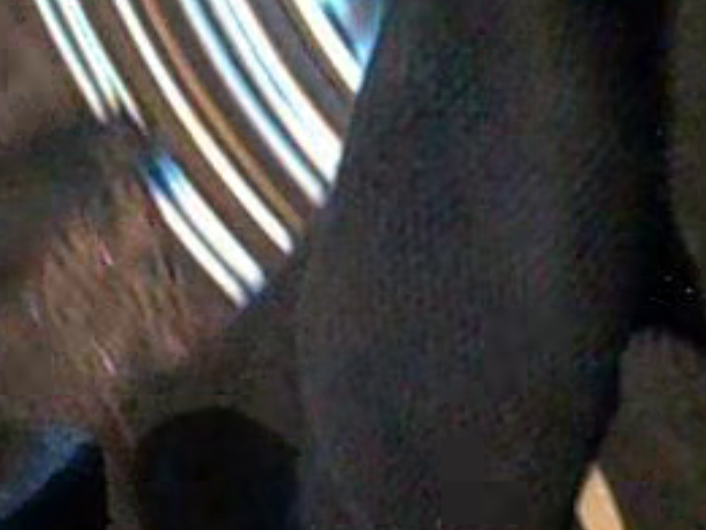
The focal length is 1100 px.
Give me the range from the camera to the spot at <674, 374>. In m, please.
Around 0.071 meters.
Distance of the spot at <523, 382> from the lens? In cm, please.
Around 7.9 centimeters.
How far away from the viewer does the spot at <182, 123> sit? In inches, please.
Around 17.2 inches.
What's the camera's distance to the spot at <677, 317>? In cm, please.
Around 7.2 centimeters.
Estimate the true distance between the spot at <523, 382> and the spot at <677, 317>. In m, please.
Around 0.012 meters.
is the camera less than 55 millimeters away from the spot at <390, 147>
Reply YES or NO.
NO.
